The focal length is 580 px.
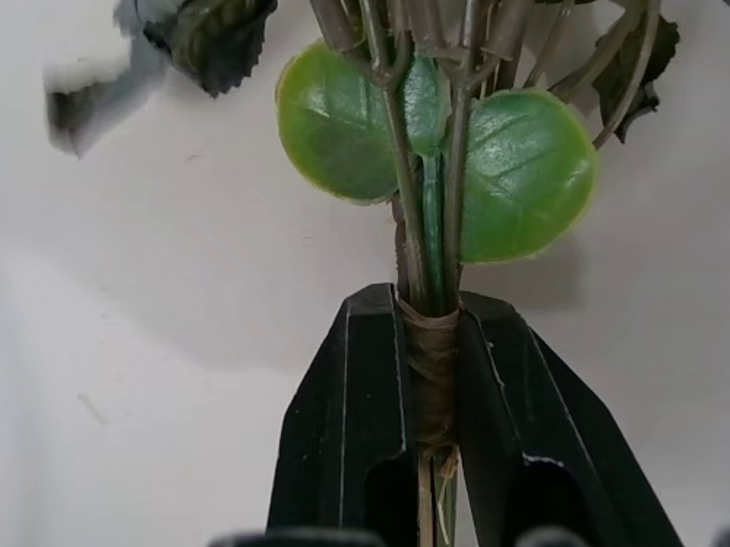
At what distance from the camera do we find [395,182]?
8.4 centimetres

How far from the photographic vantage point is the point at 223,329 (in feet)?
0.414

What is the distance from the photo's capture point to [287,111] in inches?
3.33

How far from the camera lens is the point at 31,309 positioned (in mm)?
132

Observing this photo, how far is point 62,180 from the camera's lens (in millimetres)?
125

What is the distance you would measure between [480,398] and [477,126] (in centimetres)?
3.8

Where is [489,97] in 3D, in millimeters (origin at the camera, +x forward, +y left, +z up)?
(81, -18, 25)

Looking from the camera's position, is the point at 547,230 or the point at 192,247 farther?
the point at 192,247

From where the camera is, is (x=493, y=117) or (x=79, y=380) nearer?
(x=493, y=117)

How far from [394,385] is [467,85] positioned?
0.041 meters

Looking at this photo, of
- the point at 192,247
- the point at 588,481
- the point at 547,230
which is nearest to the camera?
the point at 588,481

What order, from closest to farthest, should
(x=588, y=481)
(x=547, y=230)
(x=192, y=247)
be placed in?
(x=588, y=481) → (x=547, y=230) → (x=192, y=247)

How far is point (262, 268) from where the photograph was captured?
0.399ft

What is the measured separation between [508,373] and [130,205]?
89 millimetres

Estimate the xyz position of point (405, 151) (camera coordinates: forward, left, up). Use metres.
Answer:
(0.081, -0.006, 0.017)

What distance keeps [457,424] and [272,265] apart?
0.171ft

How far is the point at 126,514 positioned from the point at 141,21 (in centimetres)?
10.8

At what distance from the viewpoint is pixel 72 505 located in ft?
0.450

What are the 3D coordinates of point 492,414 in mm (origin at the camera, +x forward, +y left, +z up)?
(68, -15, -17)

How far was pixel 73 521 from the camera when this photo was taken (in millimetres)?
137

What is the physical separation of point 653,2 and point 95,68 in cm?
10.6

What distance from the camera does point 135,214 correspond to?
0.124m

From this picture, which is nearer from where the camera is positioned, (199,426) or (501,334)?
(501,334)
